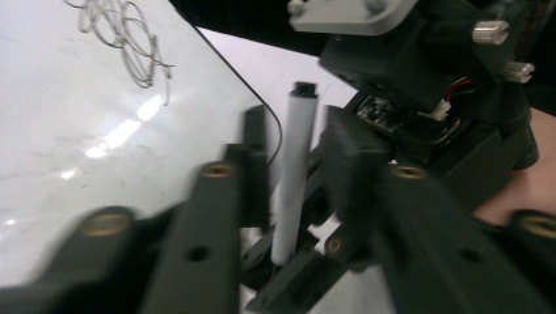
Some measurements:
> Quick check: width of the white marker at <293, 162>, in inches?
0.4 in
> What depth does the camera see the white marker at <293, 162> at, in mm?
110 mm
